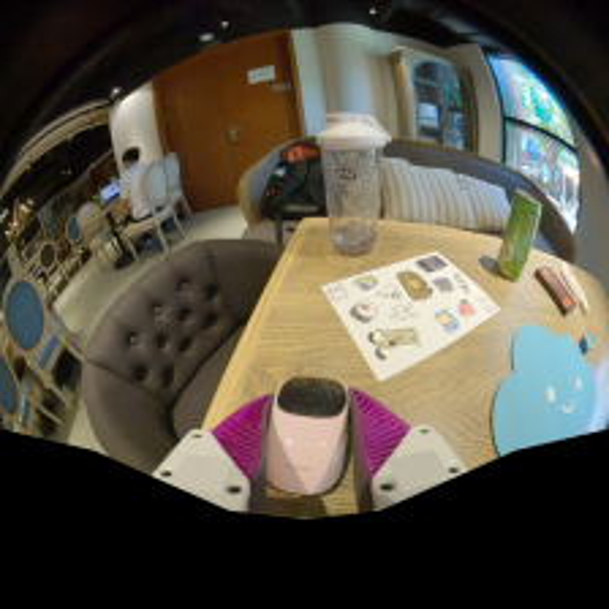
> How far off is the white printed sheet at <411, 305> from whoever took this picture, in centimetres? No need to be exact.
The camera is 27 cm from the white printed sheet at <411, 305>.
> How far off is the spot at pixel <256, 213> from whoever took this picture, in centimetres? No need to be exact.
The camera is 106 cm from the spot at pixel <256, 213>.
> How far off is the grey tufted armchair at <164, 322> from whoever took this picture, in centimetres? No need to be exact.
The camera is 50 cm from the grey tufted armchair at <164, 322>.
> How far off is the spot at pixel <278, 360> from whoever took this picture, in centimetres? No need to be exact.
The camera is 25 cm from the spot at pixel <278, 360>.
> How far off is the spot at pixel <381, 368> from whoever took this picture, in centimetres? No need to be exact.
The camera is 22 cm from the spot at pixel <381, 368>.
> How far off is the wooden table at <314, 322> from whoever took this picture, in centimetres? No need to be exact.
The camera is 28 cm from the wooden table at <314, 322>.
